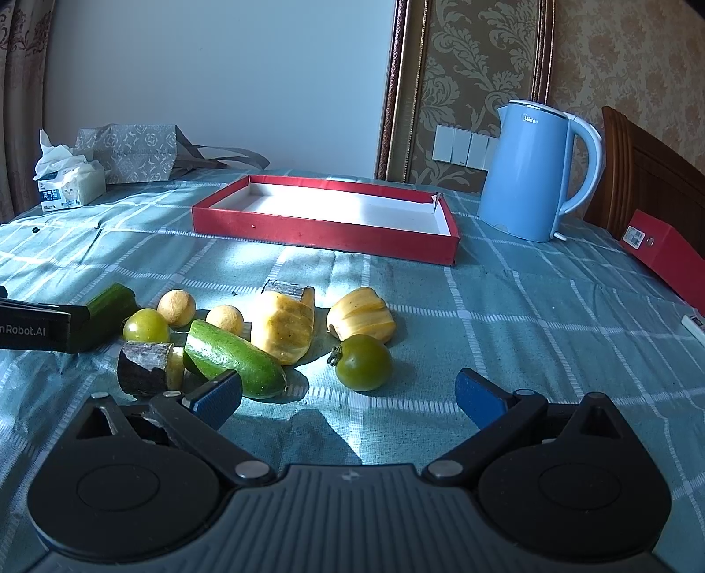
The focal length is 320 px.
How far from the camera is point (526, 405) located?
0.078m

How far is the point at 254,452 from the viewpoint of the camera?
153 millimetres

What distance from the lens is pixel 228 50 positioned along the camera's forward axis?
25.72 inches

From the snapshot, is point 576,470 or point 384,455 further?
point 384,455

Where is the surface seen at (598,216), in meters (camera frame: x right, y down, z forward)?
(0.696, -0.214, 0.711)

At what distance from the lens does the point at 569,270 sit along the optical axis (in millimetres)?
404

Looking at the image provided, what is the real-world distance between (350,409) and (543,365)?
6.54 inches

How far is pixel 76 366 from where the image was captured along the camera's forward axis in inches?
6.92

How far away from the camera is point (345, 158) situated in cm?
77.9

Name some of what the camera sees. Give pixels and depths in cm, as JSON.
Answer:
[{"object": "worktop", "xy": [506, 330], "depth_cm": 27.0}, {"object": "red tray", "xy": [321, 229], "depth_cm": 35.1}, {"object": "green tomato", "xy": [363, 363], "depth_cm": 18.8}]

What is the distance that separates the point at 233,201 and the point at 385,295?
0.981 ft

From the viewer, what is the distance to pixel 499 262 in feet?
1.288

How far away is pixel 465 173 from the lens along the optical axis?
2.442ft

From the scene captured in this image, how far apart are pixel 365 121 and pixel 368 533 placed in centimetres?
82.3

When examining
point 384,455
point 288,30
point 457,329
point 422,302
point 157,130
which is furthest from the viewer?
point 288,30

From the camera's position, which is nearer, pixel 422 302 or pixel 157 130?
pixel 422 302

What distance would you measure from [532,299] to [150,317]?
0.358m

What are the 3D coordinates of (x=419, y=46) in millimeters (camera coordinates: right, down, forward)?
(160, -562, 586)
